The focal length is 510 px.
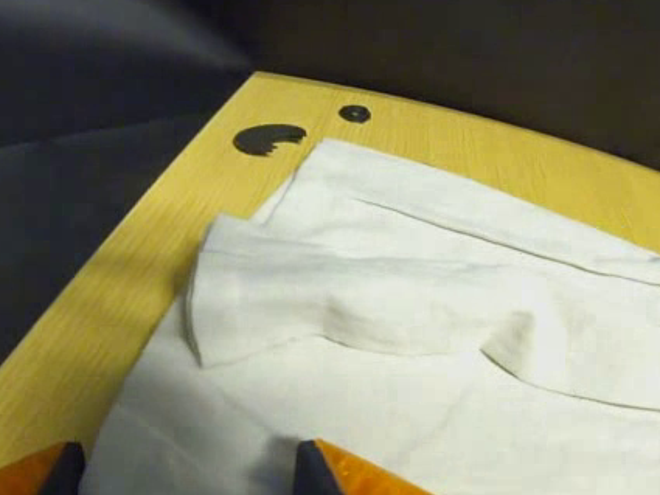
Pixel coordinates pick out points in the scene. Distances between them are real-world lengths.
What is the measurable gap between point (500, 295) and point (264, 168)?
0.156m

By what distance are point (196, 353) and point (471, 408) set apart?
99 mm

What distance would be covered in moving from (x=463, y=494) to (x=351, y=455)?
42 mm

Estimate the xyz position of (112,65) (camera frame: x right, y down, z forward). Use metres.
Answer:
(-0.163, -0.165, 0.339)

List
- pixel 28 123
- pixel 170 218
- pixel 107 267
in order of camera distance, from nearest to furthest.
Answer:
1. pixel 107 267
2. pixel 170 218
3. pixel 28 123

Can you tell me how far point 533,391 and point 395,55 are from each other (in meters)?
0.283

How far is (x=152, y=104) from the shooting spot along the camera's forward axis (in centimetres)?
37.7

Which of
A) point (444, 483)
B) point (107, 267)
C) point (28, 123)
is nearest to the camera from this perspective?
point (444, 483)

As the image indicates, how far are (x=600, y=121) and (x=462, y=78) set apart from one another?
122mm

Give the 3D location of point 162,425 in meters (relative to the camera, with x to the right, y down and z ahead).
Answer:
(-0.050, 0.065, 0.141)

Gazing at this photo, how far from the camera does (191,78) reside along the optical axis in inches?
14.70

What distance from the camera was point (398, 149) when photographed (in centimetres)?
32.0

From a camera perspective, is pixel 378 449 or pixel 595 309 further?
pixel 595 309

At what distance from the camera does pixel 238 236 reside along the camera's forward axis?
8.03 inches

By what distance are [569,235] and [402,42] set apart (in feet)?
0.629

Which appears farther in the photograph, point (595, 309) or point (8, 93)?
point (8, 93)

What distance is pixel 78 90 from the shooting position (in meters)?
0.341

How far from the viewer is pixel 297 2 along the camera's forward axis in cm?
31.4

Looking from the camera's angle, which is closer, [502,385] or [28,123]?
[502,385]

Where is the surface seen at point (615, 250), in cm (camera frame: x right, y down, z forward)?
(16.5, 0.2, 24.9)

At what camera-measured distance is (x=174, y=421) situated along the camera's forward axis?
14.3cm

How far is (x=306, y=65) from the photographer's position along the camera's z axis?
1.233 ft

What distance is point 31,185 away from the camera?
1.211 feet
